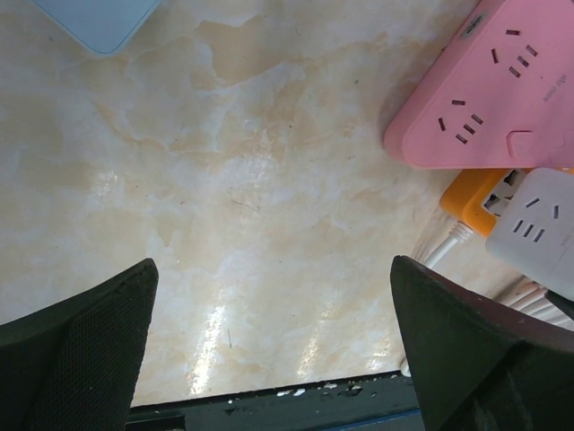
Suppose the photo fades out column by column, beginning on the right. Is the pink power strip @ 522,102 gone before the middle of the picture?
yes
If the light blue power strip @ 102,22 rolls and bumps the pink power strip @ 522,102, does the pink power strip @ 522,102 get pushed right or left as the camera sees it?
right
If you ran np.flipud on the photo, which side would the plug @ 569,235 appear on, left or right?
right
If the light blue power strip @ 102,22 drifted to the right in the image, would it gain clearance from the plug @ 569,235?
no
